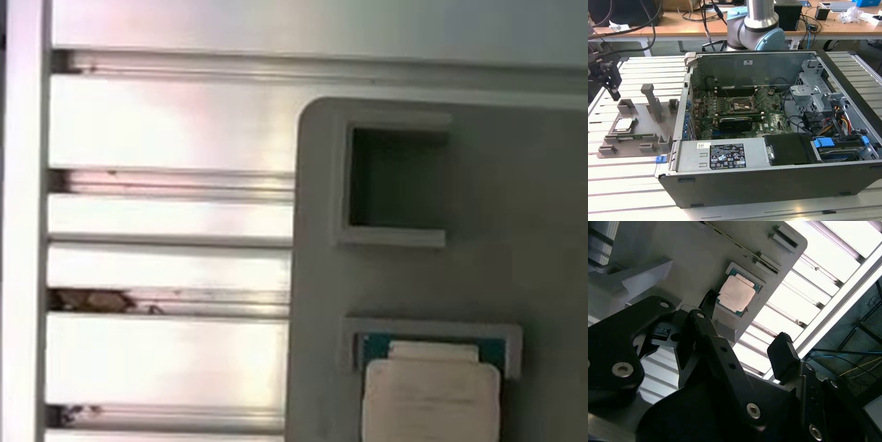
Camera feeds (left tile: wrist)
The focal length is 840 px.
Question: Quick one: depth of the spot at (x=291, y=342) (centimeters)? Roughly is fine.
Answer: Around 28 cm.

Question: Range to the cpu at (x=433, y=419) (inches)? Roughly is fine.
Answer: 10 in from the camera.

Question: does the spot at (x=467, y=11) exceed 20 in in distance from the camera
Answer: no

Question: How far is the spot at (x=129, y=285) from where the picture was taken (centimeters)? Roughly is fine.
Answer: Depth: 29 cm.

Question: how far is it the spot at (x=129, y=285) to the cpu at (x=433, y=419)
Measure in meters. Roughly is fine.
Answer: Straight line: 0.11 m.

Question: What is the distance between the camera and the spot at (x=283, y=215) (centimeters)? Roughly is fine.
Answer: Its depth is about 28 cm.

